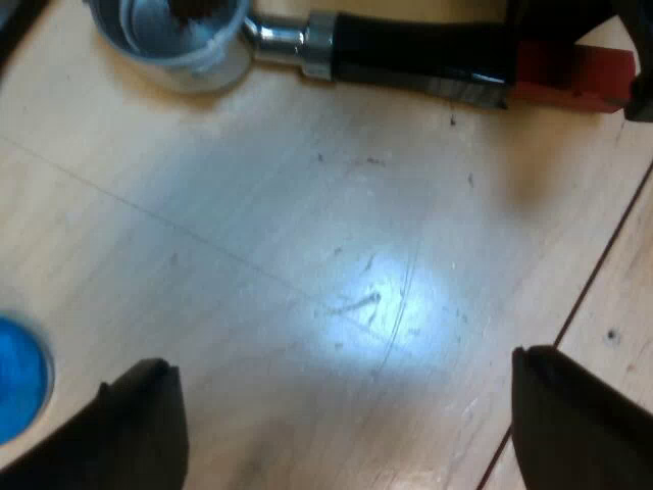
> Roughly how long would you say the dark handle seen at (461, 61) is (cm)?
roughly 7.1 cm
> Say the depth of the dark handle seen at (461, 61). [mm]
roughly 241 mm
